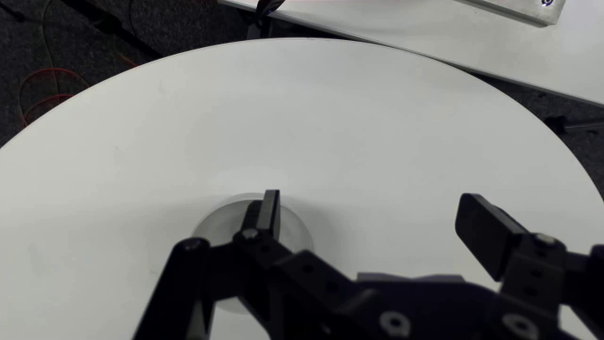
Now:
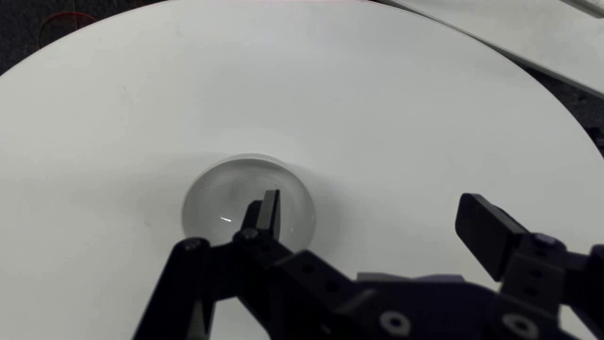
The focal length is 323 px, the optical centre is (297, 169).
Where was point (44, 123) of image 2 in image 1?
[43, 191]
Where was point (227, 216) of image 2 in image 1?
hidden
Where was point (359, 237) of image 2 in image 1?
[358, 254]
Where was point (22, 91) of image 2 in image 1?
[20, 164]
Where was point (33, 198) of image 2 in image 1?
[39, 264]
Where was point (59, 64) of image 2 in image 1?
[53, 135]
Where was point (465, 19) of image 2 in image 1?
[424, 44]
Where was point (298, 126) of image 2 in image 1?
[286, 159]
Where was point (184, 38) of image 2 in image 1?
[169, 94]
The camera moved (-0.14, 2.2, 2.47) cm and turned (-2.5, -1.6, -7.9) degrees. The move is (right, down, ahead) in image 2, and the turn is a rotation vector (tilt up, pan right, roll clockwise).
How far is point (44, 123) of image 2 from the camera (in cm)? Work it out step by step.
Match in image 1: (43, 191)
Lens distortion: small
Without the rotation = (43, 191) rotated by (2.5, 1.6, 7.9) degrees = (58, 143)
Disparity in y = 143 - 123 = 20 px
Pixels from centre = 143 - 169 = -26 px
Depth = (focal length × move down - pixels from centre × move ahead) / disparity = (323 × 2.2 - (-26) × 2.47) / 20 = (710.6 - (-64.22)) / 20 = 774.82 / 20 = 38.7 cm
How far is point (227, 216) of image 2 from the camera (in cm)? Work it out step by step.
Match in image 1: hidden, so can't triangulate
Estimated depth ≈ 42.0 cm
